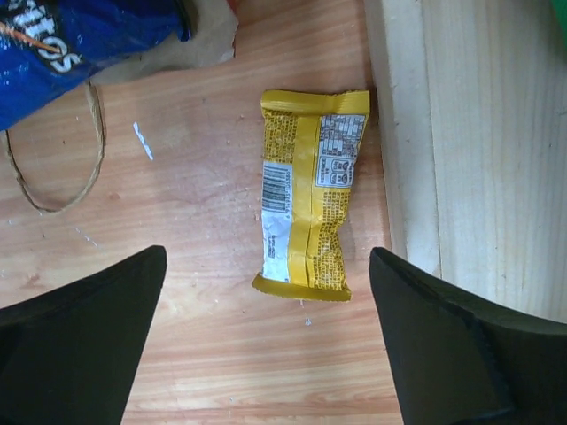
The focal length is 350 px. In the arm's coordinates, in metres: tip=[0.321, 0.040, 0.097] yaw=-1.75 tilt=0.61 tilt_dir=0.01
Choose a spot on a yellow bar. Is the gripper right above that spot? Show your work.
Yellow bar: pixel (310, 204)
Spot straight below the gripper: (283, 215)
Gap right in the picture ≈ 0.016 m
Gap up in the picture ≈ 0.008 m
Picture right, in the arm's axes = (cos(yaw), sin(yaw)) = (cos(-1.75), sin(-1.75)) = (-0.178, -0.984)
Picture up, in the arm's axes = (-sin(yaw), cos(yaw)) = (0.984, -0.178)
Move = gap right · picture right + gap up · picture up = 0.016 · (-0.178, -0.984) + 0.008 · (0.984, -0.178) = (0.005, -0.017) m
New position = tip + move = (0.321, 0.040) + (0.005, -0.017) = (0.326, 0.023) m
Distance to move = √(0.005² + (-0.017)²) = 0.018 m
Lined up (within 0.02 m)? 0.018 < 0.02, so yes
